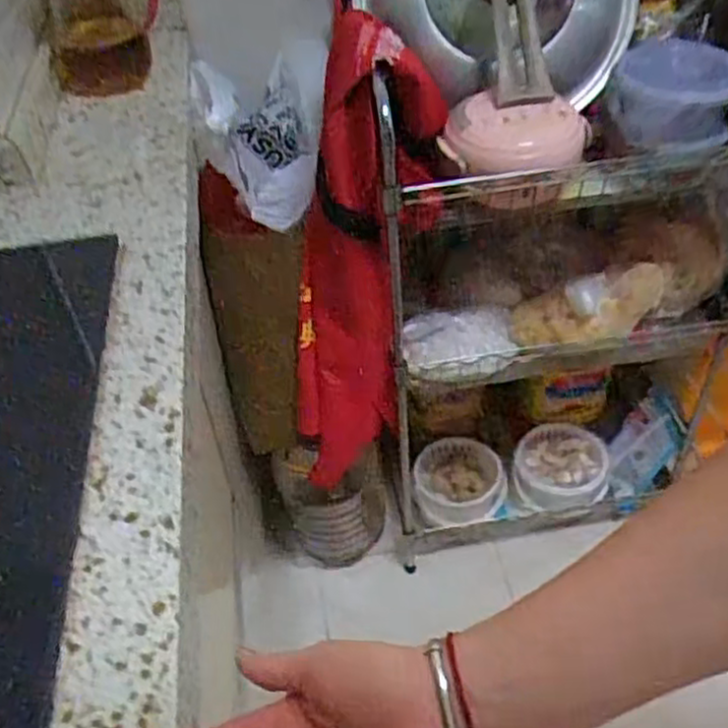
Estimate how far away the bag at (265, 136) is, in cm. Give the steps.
Opposite edges: (291, 43), (290, 229)
Physical size ≈ 21.9 cm
Size in pixels = √((291 - 290)² + (229 - 43)²) = 186 px
Focal length ≈ 760 px
Distance = focal length × physical size / size in pixels = 760 × 21.9 / 186 = 89.5 cm
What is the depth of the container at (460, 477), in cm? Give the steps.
Opposite edges: (412, 482), (507, 482)
Physical size ≈ 15.7 cm
Size in pixels = 507 - 412 = 95 px
Distance = focal length × physical size / size in pixels = 760 × 15.7 / 95 = 125.6 cm
